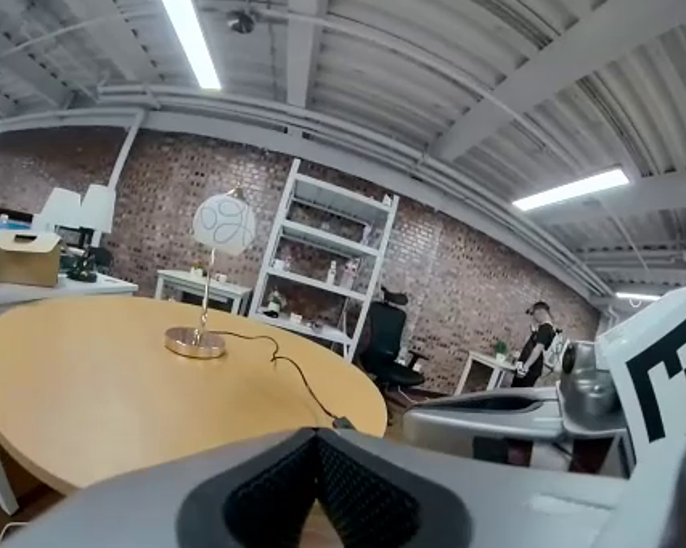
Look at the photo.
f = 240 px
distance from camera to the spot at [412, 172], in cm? Depth: 269.6 centimetres.
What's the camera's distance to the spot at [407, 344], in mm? Maybe 2930 millimetres.
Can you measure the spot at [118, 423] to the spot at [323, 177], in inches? Roughly 114.3 inches.
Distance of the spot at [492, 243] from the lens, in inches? Around 128.7 inches.
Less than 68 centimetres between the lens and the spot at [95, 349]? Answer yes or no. Yes
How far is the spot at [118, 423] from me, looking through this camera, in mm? 185 millimetres or so.
